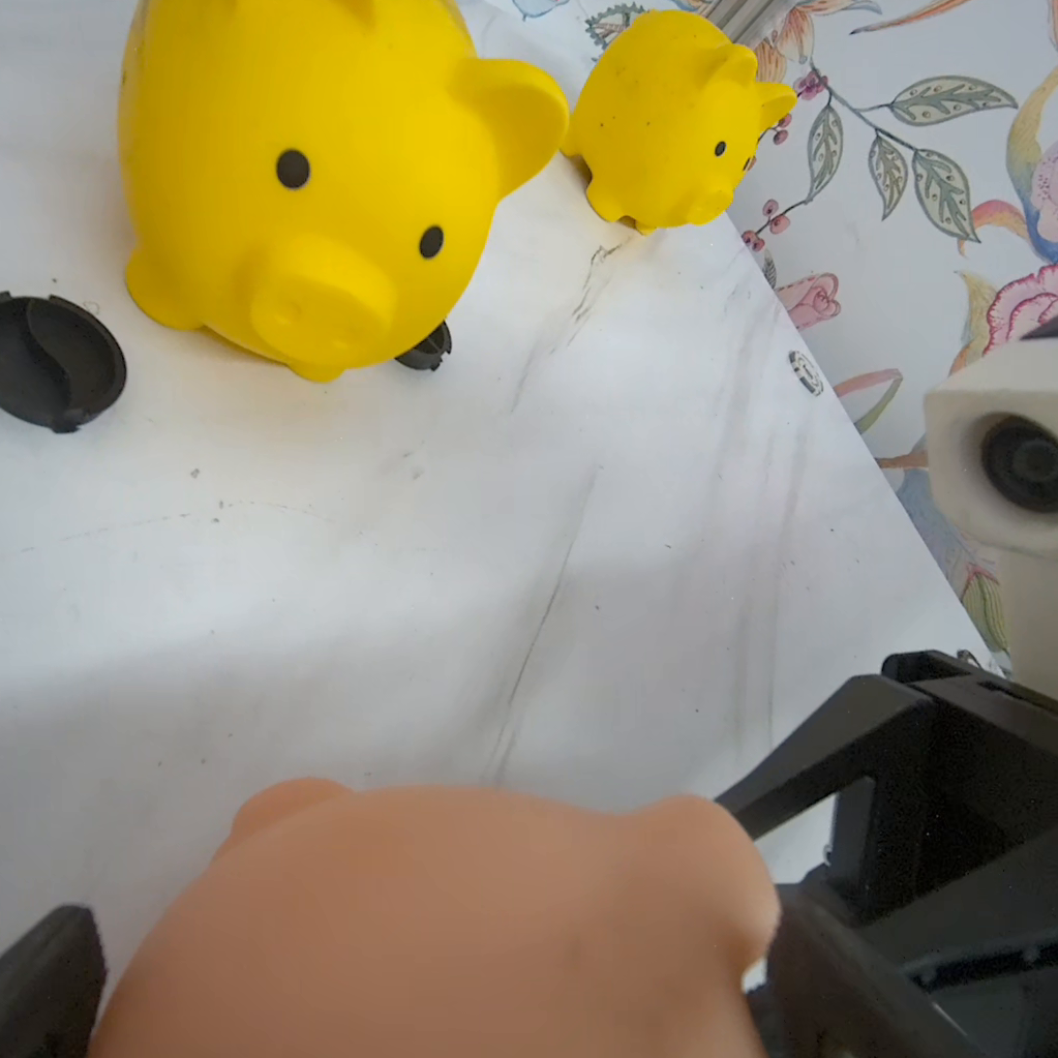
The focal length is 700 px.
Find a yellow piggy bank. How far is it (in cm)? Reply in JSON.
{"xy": [327, 143], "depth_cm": 15.0}
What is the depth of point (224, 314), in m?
0.177
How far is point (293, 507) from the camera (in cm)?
20.5
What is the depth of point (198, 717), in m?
0.163
